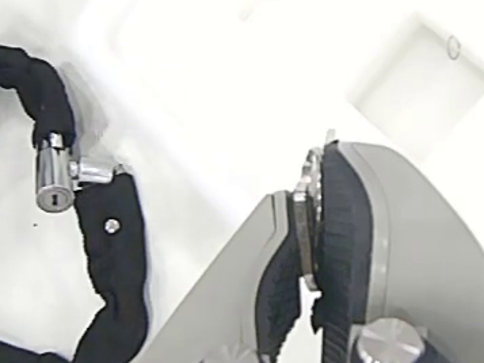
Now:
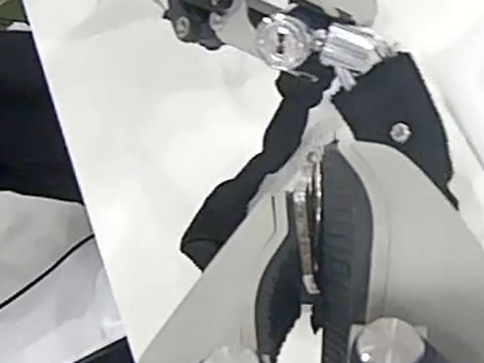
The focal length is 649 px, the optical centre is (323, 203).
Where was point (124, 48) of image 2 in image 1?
out of view
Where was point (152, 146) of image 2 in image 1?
out of view
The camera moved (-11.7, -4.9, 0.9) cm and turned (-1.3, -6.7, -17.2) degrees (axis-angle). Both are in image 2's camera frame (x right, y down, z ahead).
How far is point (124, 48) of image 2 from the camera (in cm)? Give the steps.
In image 1: out of view, so can't triangulate
Estimated depth ≈ 49.0 cm
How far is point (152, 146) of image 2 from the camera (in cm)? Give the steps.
In image 1: out of view, so can't triangulate
Estimated depth ≈ 46.1 cm
